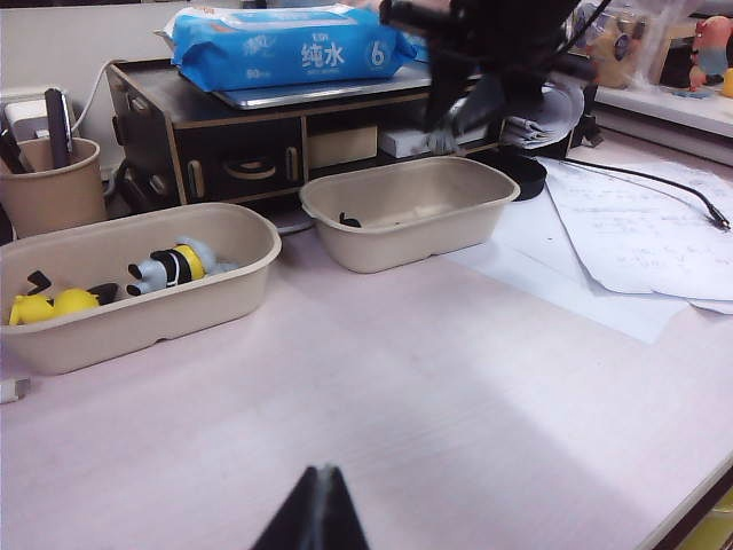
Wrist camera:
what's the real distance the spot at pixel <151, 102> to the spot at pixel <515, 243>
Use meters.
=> 0.32
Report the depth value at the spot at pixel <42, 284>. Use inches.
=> 13
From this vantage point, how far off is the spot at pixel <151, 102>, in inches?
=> 15
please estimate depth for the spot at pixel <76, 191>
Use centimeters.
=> 36
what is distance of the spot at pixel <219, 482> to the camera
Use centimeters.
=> 25
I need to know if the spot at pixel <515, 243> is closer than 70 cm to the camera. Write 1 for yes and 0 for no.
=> 1
